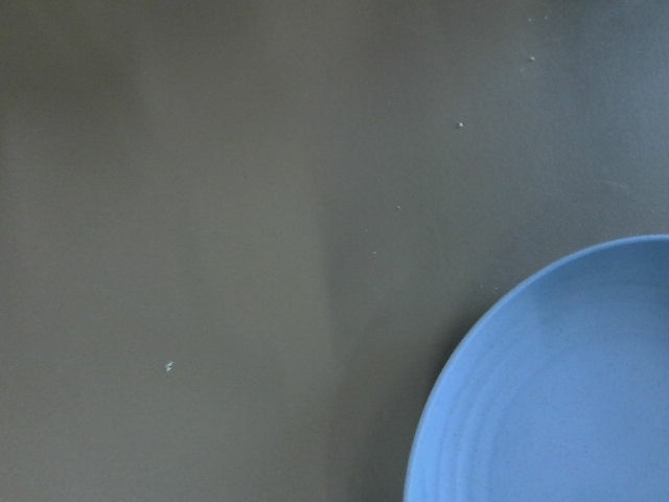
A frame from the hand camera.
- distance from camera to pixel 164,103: 21.5 cm
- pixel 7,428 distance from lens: 20.4 cm
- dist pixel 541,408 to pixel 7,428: 23.1 cm
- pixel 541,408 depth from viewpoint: 21.8 cm
